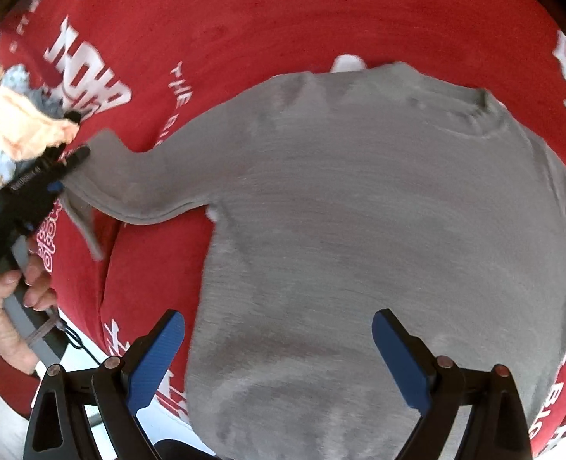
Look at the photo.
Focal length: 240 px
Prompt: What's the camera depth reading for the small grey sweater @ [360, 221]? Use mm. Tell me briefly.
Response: Maybe 172 mm.

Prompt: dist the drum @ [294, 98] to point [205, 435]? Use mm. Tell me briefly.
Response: This photo doesn't show any drum.

